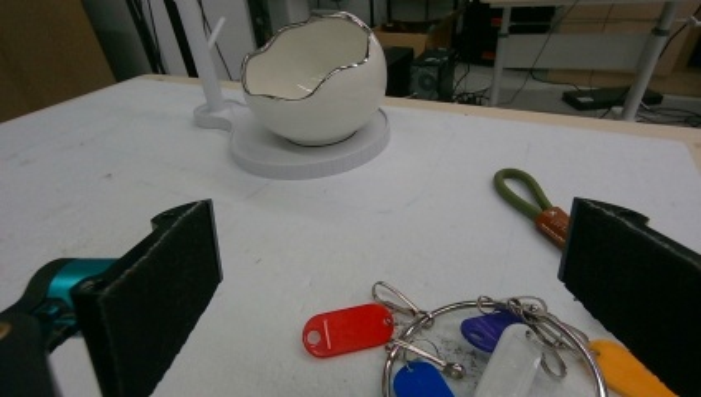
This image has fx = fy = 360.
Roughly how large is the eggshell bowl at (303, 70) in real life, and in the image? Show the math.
True size ≈ 12.2 cm
Edge pixels: (263, 123), (375, 36)
Size in the image = √((375 - 263)² + (123 - 36)²) = 142 px
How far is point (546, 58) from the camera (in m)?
1.64
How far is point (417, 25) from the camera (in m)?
2.59
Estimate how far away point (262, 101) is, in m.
0.30
